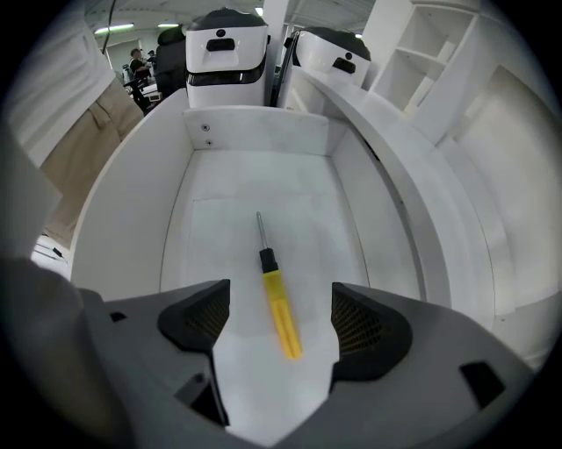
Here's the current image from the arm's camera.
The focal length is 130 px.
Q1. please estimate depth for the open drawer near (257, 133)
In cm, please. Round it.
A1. 20cm.

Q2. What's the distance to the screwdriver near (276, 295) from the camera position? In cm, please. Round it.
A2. 12cm.

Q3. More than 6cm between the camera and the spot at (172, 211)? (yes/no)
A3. Yes.

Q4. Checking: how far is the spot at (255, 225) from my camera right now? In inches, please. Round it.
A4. 7in.

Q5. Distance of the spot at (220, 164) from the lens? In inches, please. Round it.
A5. 8in.

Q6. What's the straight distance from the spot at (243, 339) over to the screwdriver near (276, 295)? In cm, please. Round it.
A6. 6cm.

